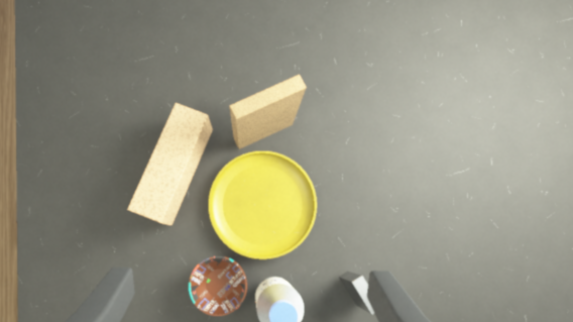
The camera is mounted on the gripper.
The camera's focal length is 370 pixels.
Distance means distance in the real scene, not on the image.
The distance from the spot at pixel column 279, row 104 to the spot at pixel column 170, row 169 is 171 millimetres.
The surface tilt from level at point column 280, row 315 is 0°.
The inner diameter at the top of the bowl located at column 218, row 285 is 77 millimetres.
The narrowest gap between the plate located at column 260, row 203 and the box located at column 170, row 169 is 36 millimetres.
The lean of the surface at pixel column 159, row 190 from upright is 90°.
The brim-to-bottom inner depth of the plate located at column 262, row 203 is 13 millimetres.
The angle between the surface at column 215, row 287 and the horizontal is 0°.
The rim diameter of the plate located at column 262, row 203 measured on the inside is 156 millimetres.
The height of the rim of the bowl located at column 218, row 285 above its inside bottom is 31 millimetres.
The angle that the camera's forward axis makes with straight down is 14°.
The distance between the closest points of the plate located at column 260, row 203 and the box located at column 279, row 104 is 14 millimetres.
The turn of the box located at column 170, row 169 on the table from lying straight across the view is 70°.
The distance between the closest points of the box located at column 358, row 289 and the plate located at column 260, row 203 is 76 millimetres.
